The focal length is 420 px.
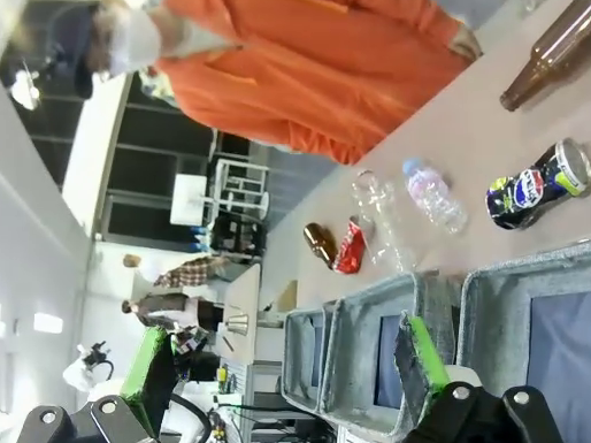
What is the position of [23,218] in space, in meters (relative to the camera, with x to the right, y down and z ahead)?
(-2.305, -0.045, 3.054)

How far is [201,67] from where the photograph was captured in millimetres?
855

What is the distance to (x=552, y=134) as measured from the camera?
1.410 feet

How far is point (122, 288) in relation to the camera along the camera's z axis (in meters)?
5.040

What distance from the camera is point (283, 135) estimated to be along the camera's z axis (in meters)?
1.017

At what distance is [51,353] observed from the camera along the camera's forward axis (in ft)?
11.628

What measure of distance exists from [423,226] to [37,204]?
3757mm

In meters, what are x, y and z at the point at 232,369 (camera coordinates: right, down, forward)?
(-0.380, 0.913, 2.457)

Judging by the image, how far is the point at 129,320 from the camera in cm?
489.4

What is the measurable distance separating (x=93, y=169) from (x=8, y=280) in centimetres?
285.7

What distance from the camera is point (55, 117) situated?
4.738 m

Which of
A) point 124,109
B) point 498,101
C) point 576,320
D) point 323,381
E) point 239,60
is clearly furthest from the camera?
point 124,109

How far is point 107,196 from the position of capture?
566.2 centimetres

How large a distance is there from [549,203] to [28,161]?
380.7cm

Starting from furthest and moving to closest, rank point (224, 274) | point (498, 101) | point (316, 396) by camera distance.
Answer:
point (224, 274) → point (316, 396) → point (498, 101)

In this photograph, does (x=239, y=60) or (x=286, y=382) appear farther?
(x=286, y=382)

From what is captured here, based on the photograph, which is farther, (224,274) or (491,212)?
(224,274)

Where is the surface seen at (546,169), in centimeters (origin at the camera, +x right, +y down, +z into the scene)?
(26.2, -5.5, 38.2)

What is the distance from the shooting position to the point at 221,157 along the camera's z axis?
5.813 m

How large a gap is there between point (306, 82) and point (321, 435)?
1805 millimetres

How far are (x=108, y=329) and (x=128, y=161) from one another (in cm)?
246.4

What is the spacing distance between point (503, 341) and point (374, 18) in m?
0.684
